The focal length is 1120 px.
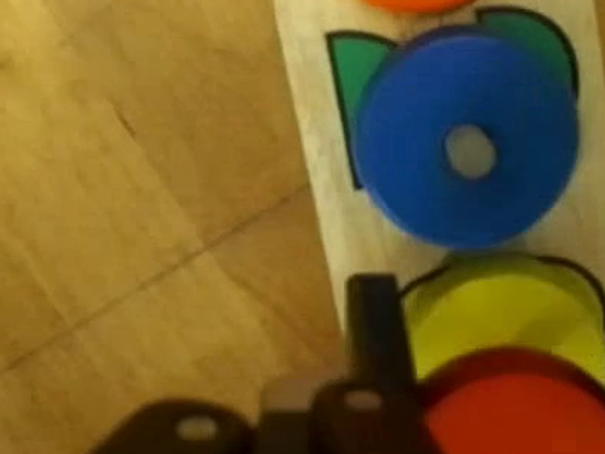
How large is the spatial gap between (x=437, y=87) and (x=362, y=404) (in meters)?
0.07

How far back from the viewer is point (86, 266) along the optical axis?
218mm

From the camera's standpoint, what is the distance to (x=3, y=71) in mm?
208

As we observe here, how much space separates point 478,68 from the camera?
18.4 centimetres

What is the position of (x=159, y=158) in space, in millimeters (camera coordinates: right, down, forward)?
(-27, -13, 211)

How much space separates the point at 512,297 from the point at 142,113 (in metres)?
0.08

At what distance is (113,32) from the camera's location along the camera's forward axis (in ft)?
0.67

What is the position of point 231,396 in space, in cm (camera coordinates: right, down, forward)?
(-1.4, 3.4, 22.3)

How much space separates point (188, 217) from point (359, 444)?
0.338 ft

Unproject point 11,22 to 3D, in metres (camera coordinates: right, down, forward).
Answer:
(-0.053, -0.038, 0.205)

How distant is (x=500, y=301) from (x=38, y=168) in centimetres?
8.9

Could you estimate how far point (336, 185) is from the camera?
0.688 feet

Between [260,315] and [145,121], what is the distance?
44 mm

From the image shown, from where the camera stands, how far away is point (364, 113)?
189mm

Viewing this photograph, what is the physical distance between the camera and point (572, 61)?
0.20 metres

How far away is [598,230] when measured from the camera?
20.7 centimetres

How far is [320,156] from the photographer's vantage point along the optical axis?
0.21 meters

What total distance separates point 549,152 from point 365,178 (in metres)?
0.03
